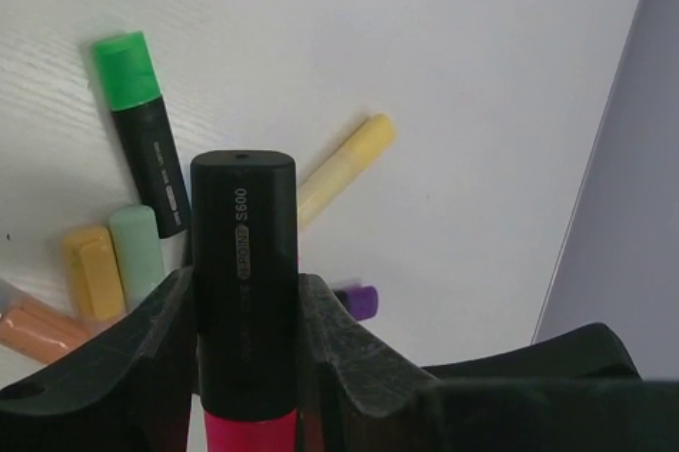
What's the actual width across the green cap at pixel (125, 66)?
A. 0.4cm B. 2.5cm C. 0.8cm D. 1.4cm
Answer: B
